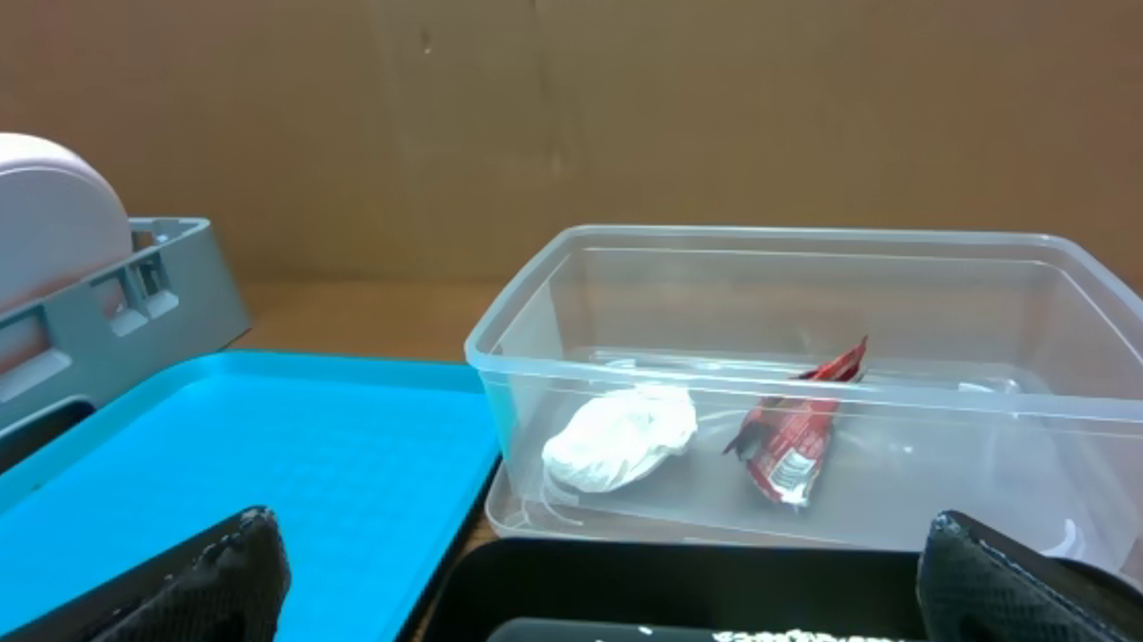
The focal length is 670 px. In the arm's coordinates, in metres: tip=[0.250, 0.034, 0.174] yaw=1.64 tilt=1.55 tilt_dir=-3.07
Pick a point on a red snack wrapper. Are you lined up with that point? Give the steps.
Red snack wrapper: at (780, 444)
Going straight down, the gripper lands: below the picture
Error right in the picture ≈ 0.072 m
Error up in the picture ≈ 0.173 m
Picture right, in the arm's axes = (cos(yaw), sin(yaw)) = (cos(1.64), sin(1.64)) = (-0.069, 0.998)
Picture up, in the arm's axes = (-sin(yaw), cos(yaw)) = (-0.998, -0.069)
Move = error right × picture right + error up × picture up = 0.072 × (-0.069, 0.998) + 0.173 × (-0.998, -0.069) = (-0.178, 0.060) m
New position = tip + move = (0.250, 0.034) + (-0.178, 0.060) = (0.072, 0.094) m
Distance to move = √((-0.178)² + 0.060²) = 0.188 m
Lined up (within 0.02 m)? 0.188 ≥ 0.02, so no
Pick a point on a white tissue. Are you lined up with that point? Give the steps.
White tissue: at (631, 427)
Going straight down, the gripper lands: below the picture
Error right in the picture ≈ 0.005 m
Error up in the picture ≈ 0.224 m
Picture right, in the arm's axes = (cos(yaw), sin(yaw)) = (cos(1.64), sin(1.64)) = (-0.069, 0.998)
Picture up, in the arm's axes = (-sin(yaw), cos(yaw)) = (-0.998, -0.069)
Move = error right × picture right + error up × picture up = 0.005 × (-0.069, 0.998) + 0.224 × (-0.998, -0.069) = (-0.224, -0.010) m
New position = tip + move = (0.250, 0.034) + (-0.224, -0.010) = (0.026, 0.024) m
Distance to move = √((-0.224)² + (-0.010)²) = 0.224 m
Lined up (within 0.02 m)? 0.224 ≥ 0.02, so no
